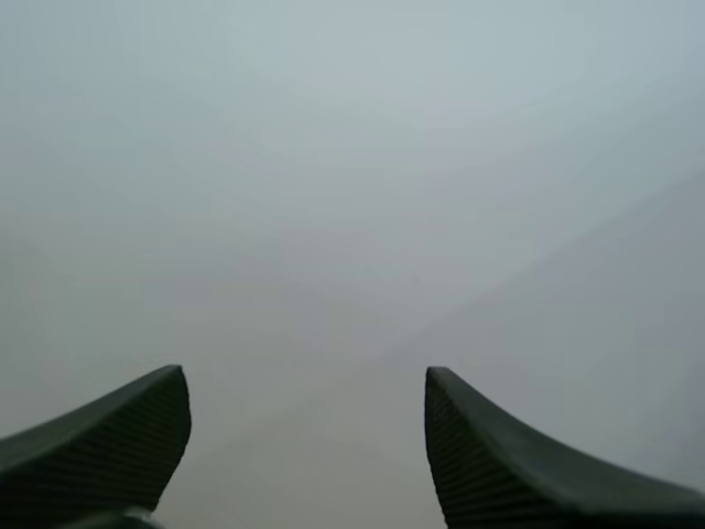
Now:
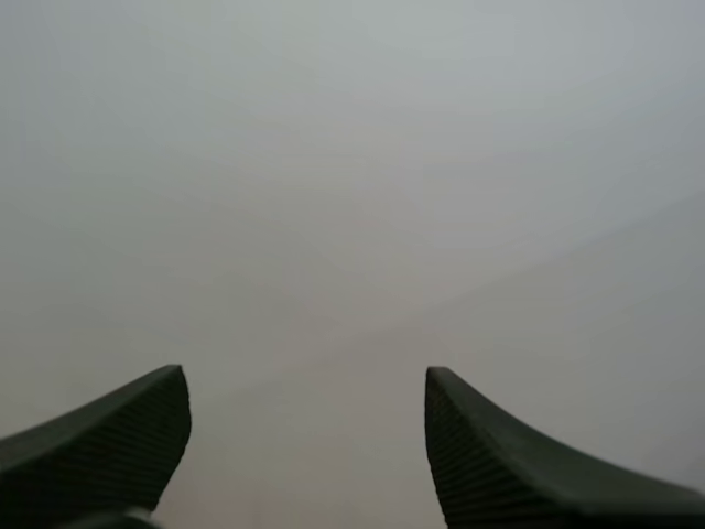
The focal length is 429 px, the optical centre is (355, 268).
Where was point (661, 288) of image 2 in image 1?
[596, 291]
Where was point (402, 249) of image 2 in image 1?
[348, 291]
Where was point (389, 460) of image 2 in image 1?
[370, 506]
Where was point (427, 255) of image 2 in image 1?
[374, 293]
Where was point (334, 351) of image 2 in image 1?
[296, 403]
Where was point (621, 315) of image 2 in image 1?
[566, 322]
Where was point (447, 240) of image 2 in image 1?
[390, 276]
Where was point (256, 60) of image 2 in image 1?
[176, 128]
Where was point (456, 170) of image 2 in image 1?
[387, 208]
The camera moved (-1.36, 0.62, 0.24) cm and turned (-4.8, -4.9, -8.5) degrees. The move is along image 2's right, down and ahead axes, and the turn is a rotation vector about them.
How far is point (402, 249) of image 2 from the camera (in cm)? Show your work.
Match in image 1: (348, 291)
Lens distortion: small
Corrected for the turn = (348, 291) rotated by (4.8, 4.9, 8.5) degrees = (384, 257)
Parallax in x = 384 - 402 = -18 px
Pixels from centre = 384 - 355 = 29 px
Depth = (focal length * move right - pixels from centre * move ahead) / parallax = (429 * (-1.36) - 29 * 0.24) / (-18) = (-583.44 - 6.96) / (-18) = -590.4 / (-18) = 32.8 cm
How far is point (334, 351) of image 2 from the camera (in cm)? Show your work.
Match in image 1: (296, 403)
Lens distortion: small
Corrected for the turn = (296, 403) rotated by (4.8, 4.9, 8.5) degrees = (318, 356)
Parallax in x = 318 - 334 = -16 px
Pixels from centre = 318 - 355 = -37 px
Depth = (focal length * move right - pixels from centre * move ahead) / parallax = (429 * (-1.36) - (-37) * 0.24) / (-16) = (-583.44 - (-8.88)) / (-16) = -574.56 / (-16) = 35.9 cm
